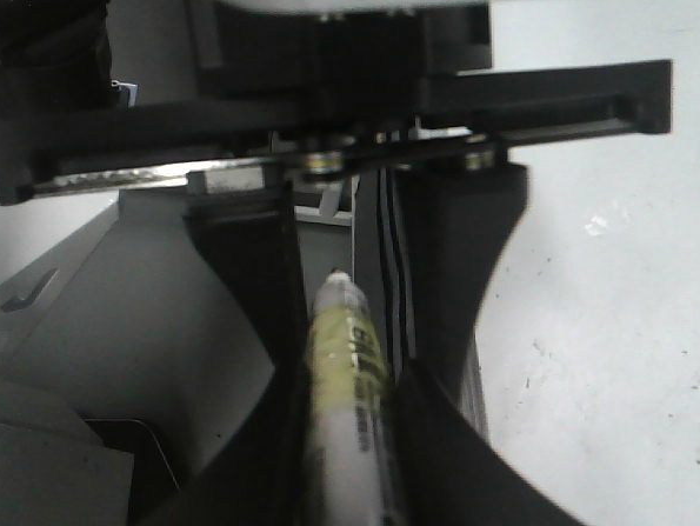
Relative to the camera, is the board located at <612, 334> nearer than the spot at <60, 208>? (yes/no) Yes.
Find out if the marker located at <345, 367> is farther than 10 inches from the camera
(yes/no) No.
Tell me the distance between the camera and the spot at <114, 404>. Roughly 44.4 inches.
